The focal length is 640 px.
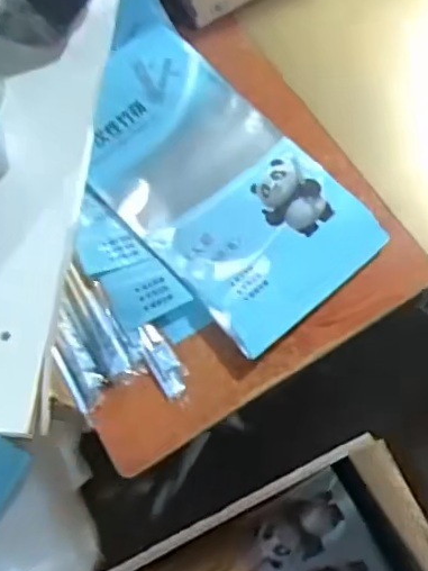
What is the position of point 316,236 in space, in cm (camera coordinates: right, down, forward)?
(10.9, -5.3, 67.5)

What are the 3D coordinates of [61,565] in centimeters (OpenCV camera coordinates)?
(-16.9, 31.1, 74.9)

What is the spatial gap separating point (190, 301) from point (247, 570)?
274 millimetres

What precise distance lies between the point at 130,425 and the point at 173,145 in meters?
0.31

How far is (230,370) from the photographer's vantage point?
0.64 m

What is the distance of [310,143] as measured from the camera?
2.378ft

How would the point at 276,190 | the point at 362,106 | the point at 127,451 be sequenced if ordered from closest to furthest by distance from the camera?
the point at 127,451 → the point at 276,190 → the point at 362,106

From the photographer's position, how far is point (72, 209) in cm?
62.4

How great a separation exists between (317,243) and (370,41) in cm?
39.4

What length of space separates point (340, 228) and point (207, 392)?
0.22m

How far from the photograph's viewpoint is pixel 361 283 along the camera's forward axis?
66.0 centimetres

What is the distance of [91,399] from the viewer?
618 mm

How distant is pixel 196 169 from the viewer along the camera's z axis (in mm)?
710

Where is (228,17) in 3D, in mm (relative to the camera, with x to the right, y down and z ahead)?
(18, -337, 782)

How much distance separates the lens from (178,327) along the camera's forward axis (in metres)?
0.67

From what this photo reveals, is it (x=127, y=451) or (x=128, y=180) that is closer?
(x=127, y=451)

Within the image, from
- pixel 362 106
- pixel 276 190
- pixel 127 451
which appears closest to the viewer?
pixel 127 451

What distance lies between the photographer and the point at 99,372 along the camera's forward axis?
0.63 m

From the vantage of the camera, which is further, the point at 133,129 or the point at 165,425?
the point at 133,129

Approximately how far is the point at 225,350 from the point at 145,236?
5.72 inches

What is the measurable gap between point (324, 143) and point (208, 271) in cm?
21.0

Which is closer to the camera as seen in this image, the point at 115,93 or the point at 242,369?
the point at 242,369

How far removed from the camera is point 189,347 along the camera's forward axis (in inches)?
25.62
